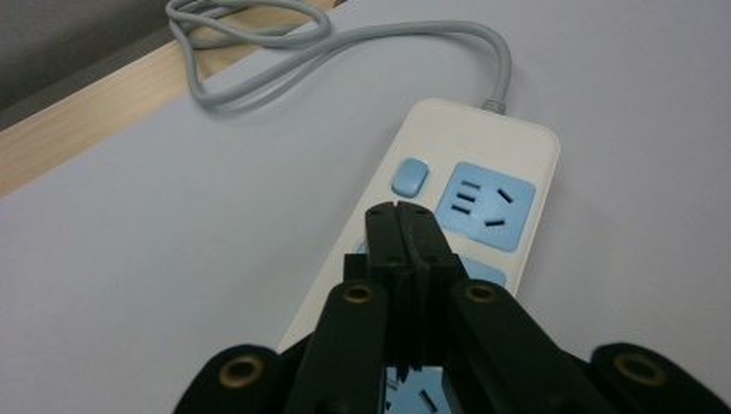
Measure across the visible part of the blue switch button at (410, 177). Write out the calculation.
Physical size ≈ 1.2 cm
Edges: (396, 171), (421, 183)
Apparent size = √((421 − 396)² + (183 − 171)²) = 28 px
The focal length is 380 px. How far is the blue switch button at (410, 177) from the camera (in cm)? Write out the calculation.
Distance = focal length × physical size / apparent size = 380 × 1.2 / 28 = 16.3 cm
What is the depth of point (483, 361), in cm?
5.8
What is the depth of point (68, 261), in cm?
19.8
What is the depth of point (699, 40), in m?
0.23
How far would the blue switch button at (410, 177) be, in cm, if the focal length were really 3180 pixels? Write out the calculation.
Distance = focal length × physical size / apparent size = 3180 × 1.2 / 28 = 136.3 cm
